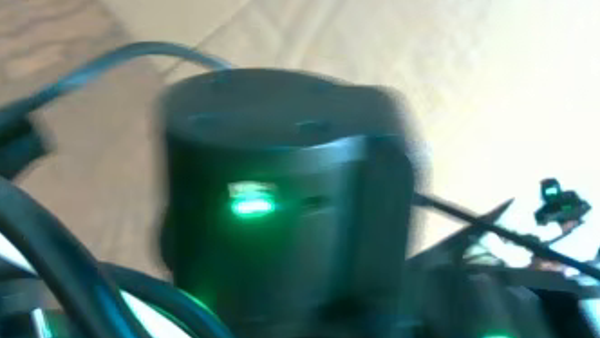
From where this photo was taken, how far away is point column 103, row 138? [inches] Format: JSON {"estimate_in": 22.9}
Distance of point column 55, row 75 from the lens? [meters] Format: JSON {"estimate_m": 0.574}
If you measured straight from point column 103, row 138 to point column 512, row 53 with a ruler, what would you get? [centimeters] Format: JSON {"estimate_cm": 48.2}
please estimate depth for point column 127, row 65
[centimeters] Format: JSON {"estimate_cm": 72.1}
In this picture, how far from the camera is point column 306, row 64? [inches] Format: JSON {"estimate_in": 29.7}
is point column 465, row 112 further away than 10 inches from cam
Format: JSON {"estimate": true}
